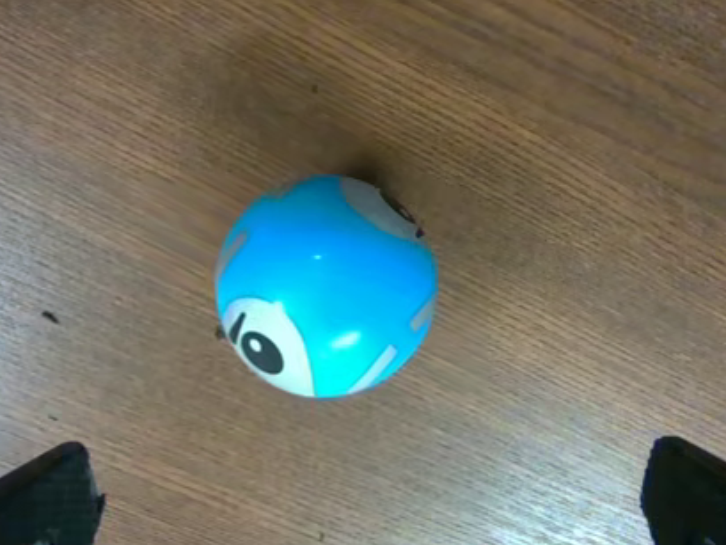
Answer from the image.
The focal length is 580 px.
What's the distance to the blue ball from the camera position? (in inches) A rough figure will do.
The blue ball sits about 5 inches away.

For a 5 inches opening, is the blue ball narrow enough?
Yes.

